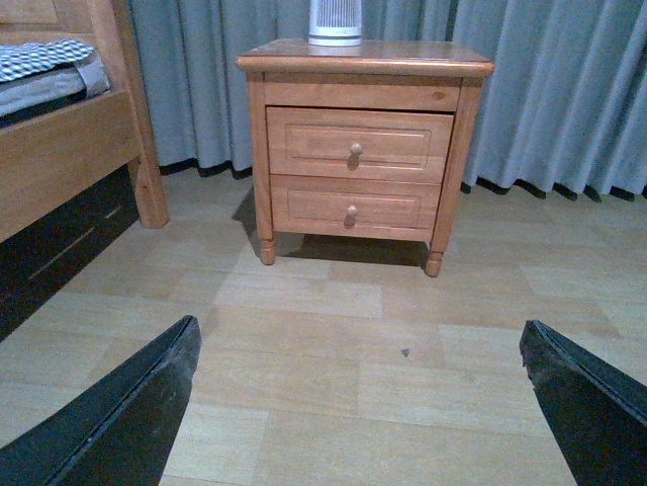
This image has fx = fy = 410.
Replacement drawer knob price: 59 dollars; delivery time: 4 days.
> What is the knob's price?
The replacement drawer knob costs 59 dollars.
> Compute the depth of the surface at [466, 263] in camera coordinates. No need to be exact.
41 in
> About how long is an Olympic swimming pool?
50 metres
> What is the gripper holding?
The gripper isn't holding or touching anything.
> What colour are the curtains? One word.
Blue
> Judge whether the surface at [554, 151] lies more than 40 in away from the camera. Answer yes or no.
yes
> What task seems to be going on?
Possibly approaching a nightstand
